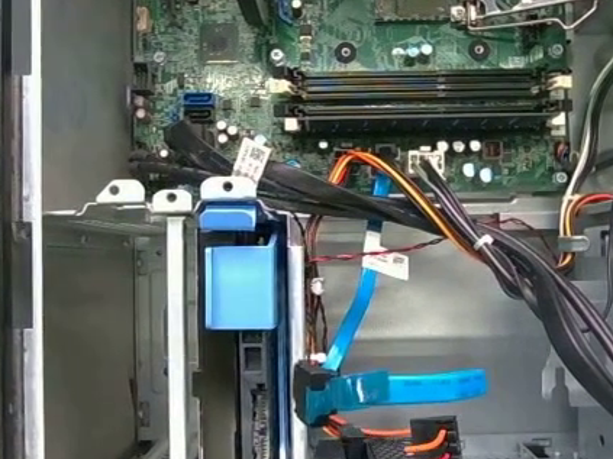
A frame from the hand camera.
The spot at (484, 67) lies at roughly 33cm from the camera.
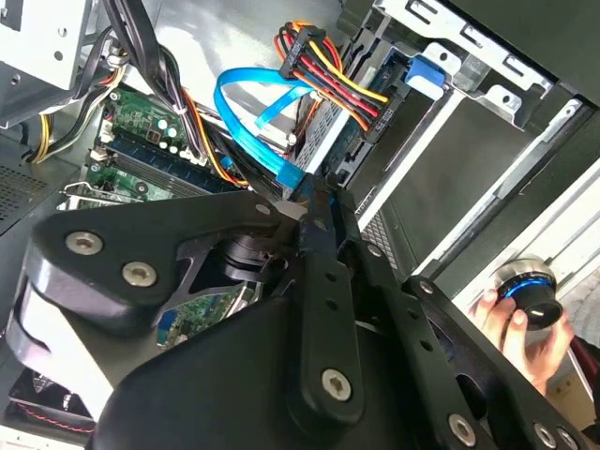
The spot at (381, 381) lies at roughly 8cm from the camera.
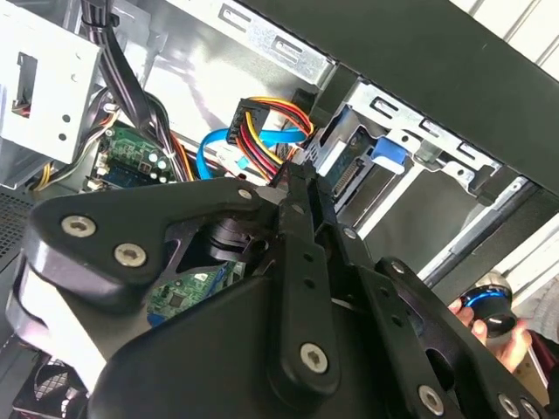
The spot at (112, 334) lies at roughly 6cm from the camera.
